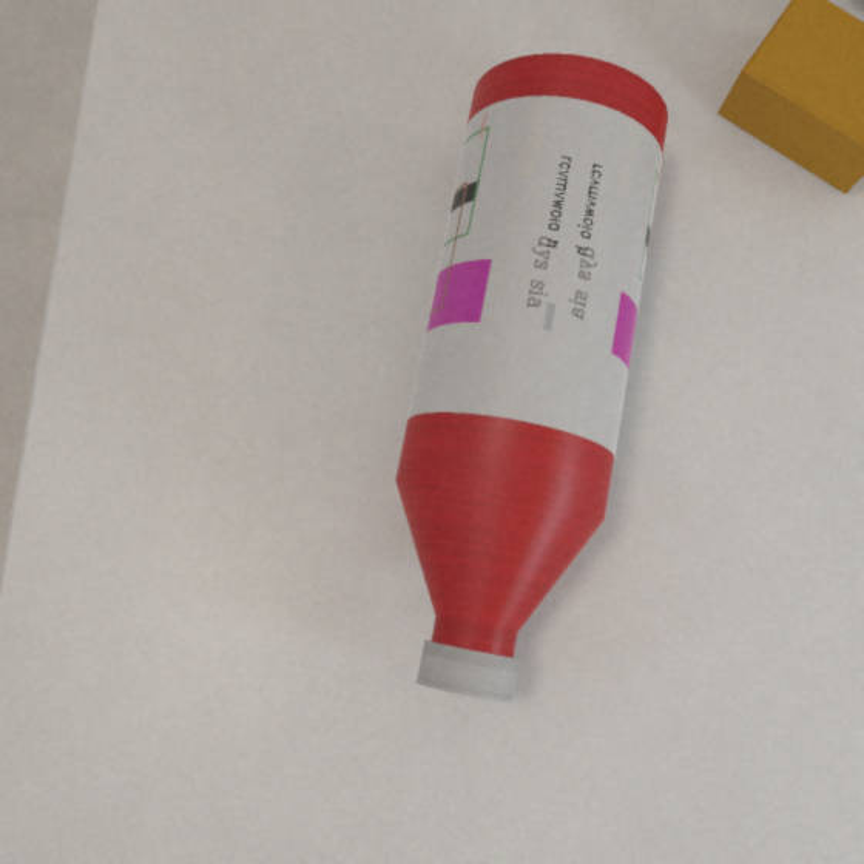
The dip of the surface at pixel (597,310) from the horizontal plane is 32°.
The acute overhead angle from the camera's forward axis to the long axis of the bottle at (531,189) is 10°.
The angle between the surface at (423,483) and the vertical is 37°.
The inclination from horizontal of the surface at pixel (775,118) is 90°.
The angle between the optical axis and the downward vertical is 11°.
